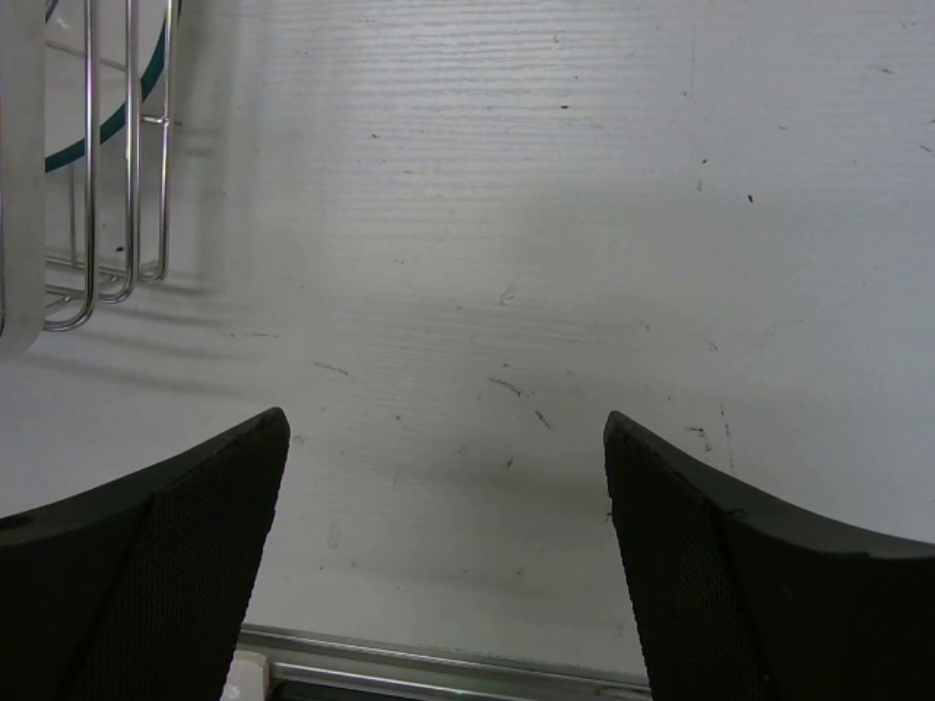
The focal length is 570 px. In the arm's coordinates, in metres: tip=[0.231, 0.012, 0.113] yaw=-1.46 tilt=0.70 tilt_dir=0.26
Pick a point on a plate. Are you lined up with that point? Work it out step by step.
Plate: at (56, 138)
Going straight down, the gripper lands at: (483, 351)
Offset right in the image ≈ -0.190 m
Offset up in the image ≈ 0.092 m
Image right, in the arm's axes = (cos(yaw), sin(yaw)) = (cos(-1.46), sin(-1.46)) = (0.111, -0.994)
Image up, in the arm's axes = (-sin(yaw), cos(yaw)) = (0.994, 0.111)
Move = offset right * image right + offset up * image up = -0.190 * (0.111, -0.994) + 0.092 * (0.994, 0.111) = (0.070, 0.199) m
Target = tip + move = (0.231, 0.012) + (0.070, 0.199) = (0.301, 0.211) m
Length of the move = sqrt(0.070^2 + 0.199^2) = 0.211 m
Lined up (within 0.02 m)? 0.211 >= 0.02, so no
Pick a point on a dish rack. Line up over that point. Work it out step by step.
Dish rack: at (18, 167)
Going straight down, the gripper lands at: (483, 351)
Offset right in the image ≈ -0.108 m
Offset up in the image ≈ 0.064 m
Image right, in the arm's axes = (cos(yaw), sin(yaw)) = (cos(-1.46), sin(-1.46)) = (0.111, -0.994)
Image up, in the arm's axes = (-sin(yaw), cos(yaw)) = (0.994, 0.111)
Move = offset right * image right + offset up * image up = -0.108 * (0.111, -0.994) + 0.064 * (0.994, 0.111) = (0.052, 0.114) m
Target = tip + move = (0.231, 0.012) + (0.052, 0.114) = (0.283, 0.126) m
Length of the move = sqrt(0.052^2 + 0.114^2) = 0.125 m
Lined up before moving (within 0.02 m)? 0.125 >= 0.02, so no
